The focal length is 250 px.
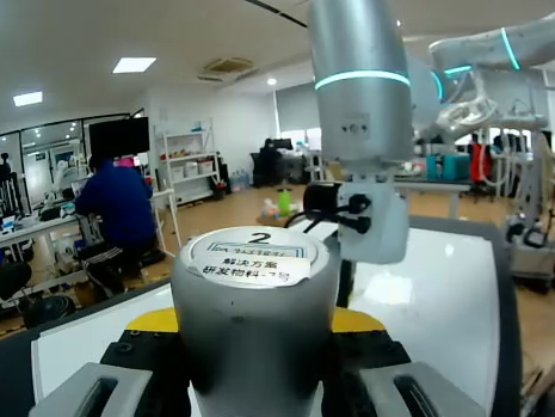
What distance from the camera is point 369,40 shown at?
174 millimetres

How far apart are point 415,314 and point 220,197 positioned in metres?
5.166

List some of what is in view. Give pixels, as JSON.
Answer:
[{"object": "probe", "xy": [253, 299]}]

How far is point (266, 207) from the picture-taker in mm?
2969

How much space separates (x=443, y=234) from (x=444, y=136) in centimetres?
120.5

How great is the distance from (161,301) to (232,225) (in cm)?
303.5

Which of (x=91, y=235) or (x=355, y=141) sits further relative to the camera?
(x=91, y=235)

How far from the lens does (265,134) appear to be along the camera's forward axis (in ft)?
20.573

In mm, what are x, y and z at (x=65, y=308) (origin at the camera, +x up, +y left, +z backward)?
(-489, 984, -802)

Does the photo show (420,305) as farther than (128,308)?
No

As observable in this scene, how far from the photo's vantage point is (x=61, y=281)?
154.5 cm

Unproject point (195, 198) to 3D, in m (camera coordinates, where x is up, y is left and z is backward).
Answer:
(0.191, 1.692, -5.018)

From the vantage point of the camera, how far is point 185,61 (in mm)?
3427

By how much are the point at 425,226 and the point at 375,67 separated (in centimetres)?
63.4

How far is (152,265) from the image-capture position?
92.21 inches

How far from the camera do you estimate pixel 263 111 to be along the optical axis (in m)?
6.139

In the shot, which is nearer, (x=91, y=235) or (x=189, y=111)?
(x=91, y=235)

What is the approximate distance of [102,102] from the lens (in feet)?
14.037
